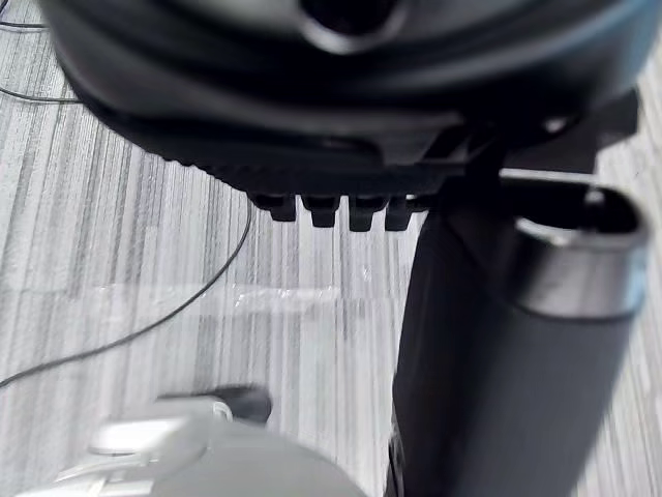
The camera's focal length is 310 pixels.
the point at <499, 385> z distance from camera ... 4 centimetres
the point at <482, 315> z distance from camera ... 4 centimetres
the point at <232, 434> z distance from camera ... 20 centimetres
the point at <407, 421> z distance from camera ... 6 centimetres
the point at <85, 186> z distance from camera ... 56 centimetres
